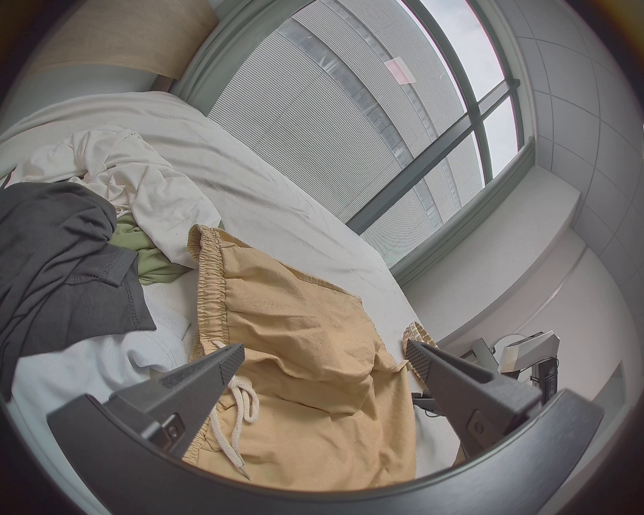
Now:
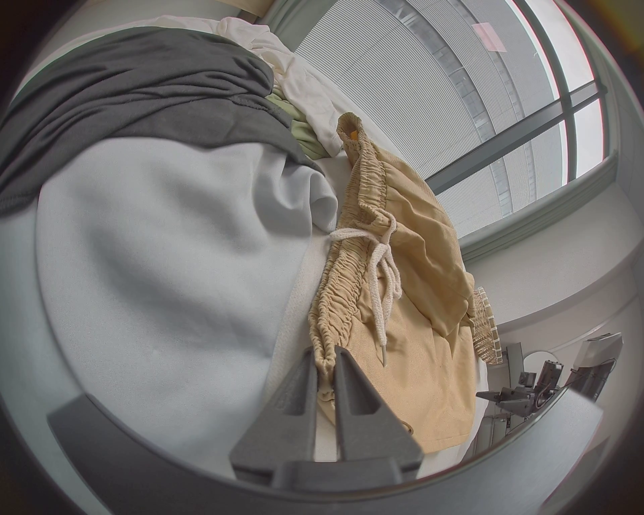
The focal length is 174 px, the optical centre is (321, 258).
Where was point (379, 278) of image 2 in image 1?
[230, 407]
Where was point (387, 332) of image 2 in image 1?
[244, 454]
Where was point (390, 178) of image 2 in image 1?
[229, 303]
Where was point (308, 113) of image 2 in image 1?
[155, 238]
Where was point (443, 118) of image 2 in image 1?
[356, 161]
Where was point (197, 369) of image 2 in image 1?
out of view
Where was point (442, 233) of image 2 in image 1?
[299, 344]
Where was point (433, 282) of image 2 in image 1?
[311, 382]
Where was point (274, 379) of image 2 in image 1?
out of view
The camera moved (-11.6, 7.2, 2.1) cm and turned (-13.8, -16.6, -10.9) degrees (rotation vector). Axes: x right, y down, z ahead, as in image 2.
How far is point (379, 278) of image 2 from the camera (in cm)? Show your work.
Same point in image 1: (230, 407)
Lens distortion: too large to triangulate
Depth ≈ 14.8 cm
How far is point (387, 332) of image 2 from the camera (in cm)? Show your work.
Same point in image 1: (244, 454)
Lens distortion: too large to triangulate
Depth ≈ 13.2 cm
